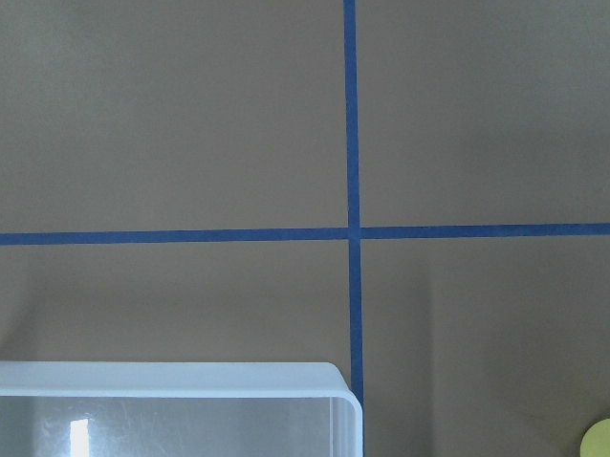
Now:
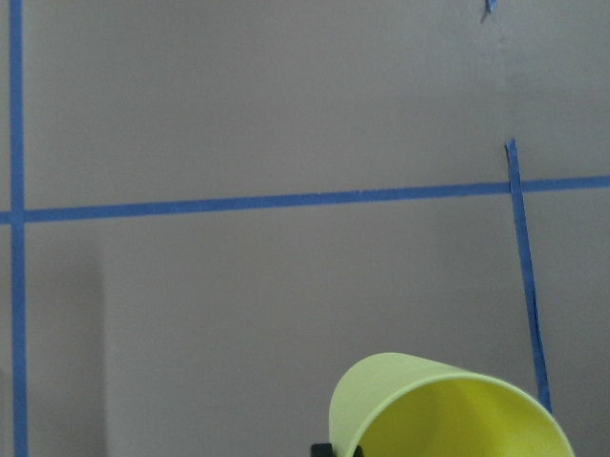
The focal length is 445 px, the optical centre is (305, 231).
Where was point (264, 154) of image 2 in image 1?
[584, 182]
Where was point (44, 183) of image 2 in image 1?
[377, 201]
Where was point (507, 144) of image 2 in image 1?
out of view
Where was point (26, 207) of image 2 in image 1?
[361, 225]
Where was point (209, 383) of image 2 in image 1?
[525, 396]
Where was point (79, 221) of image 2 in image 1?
[409, 239]
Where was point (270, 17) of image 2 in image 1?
[594, 42]
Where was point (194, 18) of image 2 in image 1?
[519, 42]
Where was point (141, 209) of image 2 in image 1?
[465, 231]
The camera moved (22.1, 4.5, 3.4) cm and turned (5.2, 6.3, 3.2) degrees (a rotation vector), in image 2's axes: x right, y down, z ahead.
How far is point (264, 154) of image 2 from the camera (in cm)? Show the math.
In image 1: (584, 182)
Lens distortion: small
Corrected for the turn = (584, 182) rotated by (-5.2, -6.3, -3.2) degrees = (517, 211)
Disparity in x = 517 - 264 = 253 px
Pixels from centre = 517 - 305 = 212 px
Depth = (focal length * move right - pixels from centre * move ahead) / disparity = (445 * 22.1 - 212 * 3.4) / 253 = (9834.5 - 720.8) / 253 = 9113.7 / 253 = 36.0 cm
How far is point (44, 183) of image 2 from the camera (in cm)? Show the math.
In image 1: (377, 201)
Lens distortion: small
Corrected for the turn = (377, 201) rotated by (-5.2, -6.3, -3.2) degrees = (327, 239)
Disparity in x = 327 - 44 = 283 px
Pixels from centre = 327 - 305 = 22 px
Depth = (focal length * move right - pixels from centre * move ahead) / disparity = (445 * 22.1 - 22 * 3.4) / 283 = (9834.5 - 74.8) / 283 = 9759.7 / 283 = 34.5 cm
